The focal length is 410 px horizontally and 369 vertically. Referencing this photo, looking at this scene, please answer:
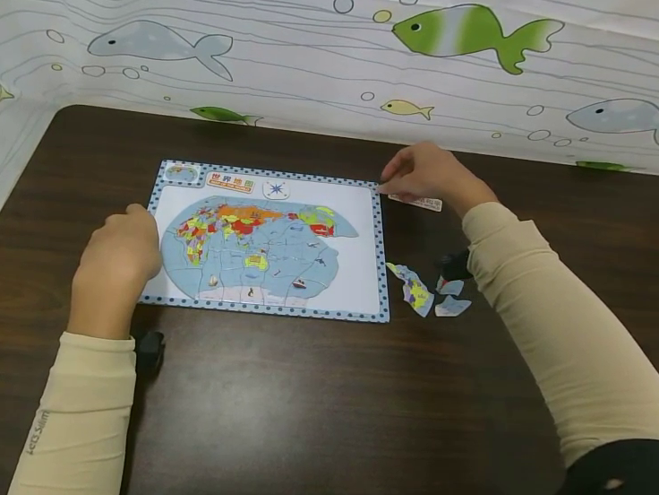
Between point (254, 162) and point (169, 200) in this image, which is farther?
point (254, 162)

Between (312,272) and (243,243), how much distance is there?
9.2 cm

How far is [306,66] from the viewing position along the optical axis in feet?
1.598

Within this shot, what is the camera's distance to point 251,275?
479 mm

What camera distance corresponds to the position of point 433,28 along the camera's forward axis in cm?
43.9

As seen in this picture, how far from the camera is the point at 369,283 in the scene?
1.662 feet

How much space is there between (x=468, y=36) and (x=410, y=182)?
0.183 metres

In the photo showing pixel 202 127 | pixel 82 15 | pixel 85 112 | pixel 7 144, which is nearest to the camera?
pixel 82 15

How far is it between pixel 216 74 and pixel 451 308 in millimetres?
430

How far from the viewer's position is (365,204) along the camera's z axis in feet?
1.865

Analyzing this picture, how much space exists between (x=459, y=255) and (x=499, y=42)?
0.860 feet

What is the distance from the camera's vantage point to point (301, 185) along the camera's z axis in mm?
562

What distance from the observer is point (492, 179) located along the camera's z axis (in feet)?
2.180

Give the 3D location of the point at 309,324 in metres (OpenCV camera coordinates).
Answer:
(-0.024, 0.095, 0.467)

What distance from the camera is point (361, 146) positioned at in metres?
0.701

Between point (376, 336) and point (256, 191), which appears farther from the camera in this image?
point (256, 191)

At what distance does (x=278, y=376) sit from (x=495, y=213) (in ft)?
0.913

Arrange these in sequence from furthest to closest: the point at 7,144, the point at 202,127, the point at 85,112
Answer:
the point at 202,127, the point at 85,112, the point at 7,144

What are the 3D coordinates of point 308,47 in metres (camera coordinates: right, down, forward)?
(-0.024, -0.253, 0.462)

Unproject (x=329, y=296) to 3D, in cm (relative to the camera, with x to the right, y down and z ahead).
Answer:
(-0.1, 6.2, 48.6)

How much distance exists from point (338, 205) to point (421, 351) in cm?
22.3

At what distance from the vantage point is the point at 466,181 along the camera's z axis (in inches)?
17.43

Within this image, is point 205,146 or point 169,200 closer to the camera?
point 169,200
